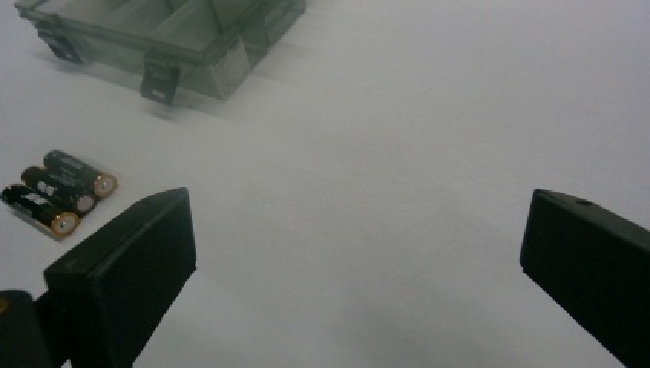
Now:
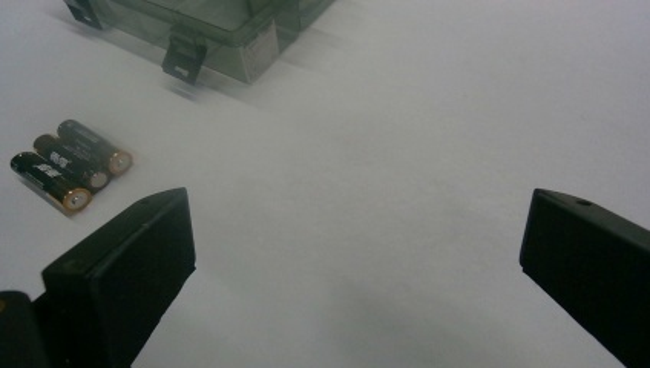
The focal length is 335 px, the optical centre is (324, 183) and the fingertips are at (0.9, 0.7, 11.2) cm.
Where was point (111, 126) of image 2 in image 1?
[93, 152]
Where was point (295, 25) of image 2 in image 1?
[263, 40]
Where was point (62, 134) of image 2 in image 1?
[48, 164]
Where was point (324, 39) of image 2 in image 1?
[292, 51]
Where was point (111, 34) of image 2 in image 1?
[91, 68]
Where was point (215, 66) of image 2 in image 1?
[190, 86]
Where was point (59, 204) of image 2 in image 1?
[47, 230]
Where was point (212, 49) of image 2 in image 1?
[185, 71]
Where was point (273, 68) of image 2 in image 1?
[246, 82]
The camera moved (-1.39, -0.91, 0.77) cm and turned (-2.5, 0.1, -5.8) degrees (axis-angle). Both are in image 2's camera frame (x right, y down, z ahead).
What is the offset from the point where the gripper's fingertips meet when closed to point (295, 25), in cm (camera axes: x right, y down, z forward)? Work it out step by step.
In image 1: (263, 40)
Lens distortion: small
Corrected for the turn = (263, 40) rotated by (2.5, -0.1, 5.8) degrees = (277, 17)
Disparity in x = 277 - 295 = -18 px
Pixels from centre = 277 - 324 = -47 px
Depth = (focal length * move right - pixels from centre * move ahead) / disparity = (335 * (-1.39) - (-47) * 0.77) / (-18) = (-465.65 - (-36.19)) / (-18) = -429.46 / (-18) = 23.9 cm
Right of the camera = (x - centre x) * depth / focal length = (295 - 324) * 23.9 / 335 = -2.1 cm
Down from the camera = (y - centre y) * depth / focal length = (25 - 183) * 23.9 / 335 = -11.3 cm
From the fingertips = (right, down, depth) - fingertips = (-2.1, -11.3, 23.9) - (0.9, 0.7, 11.2) = (-3.0, -12.0, 12.7) cm
Between the fingers? no
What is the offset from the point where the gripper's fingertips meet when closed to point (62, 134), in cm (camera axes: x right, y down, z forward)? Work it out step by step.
In image 1: (48, 164)
Lens distortion: small
Corrected for the turn = (48, 164) rotated by (2.5, -0.1, 5.8) degrees = (50, 121)
Disparity in y = 121 - 134 = -13 px
Pixels from centre = 121 - 183 = -62 px
Depth = (focal length * move down - pixels from centre * move ahead) / disparity = (335 * (-0.91) - (-62) * 0.77) / (-13) = (-304.85 - (-47.74)) / (-13) = -257.11 / (-13) = 19.8 cm
Right of the camera ~ -15.7 cm
Down from the camera ~ -3.0 cm
From the fingertips = (right, down, depth) - fingertips = (-15.7, -3.0, 19.8) - (0.9, 0.7, 11.2) = (-16.6, -3.7, 8.6) cm
Between the fingers? no
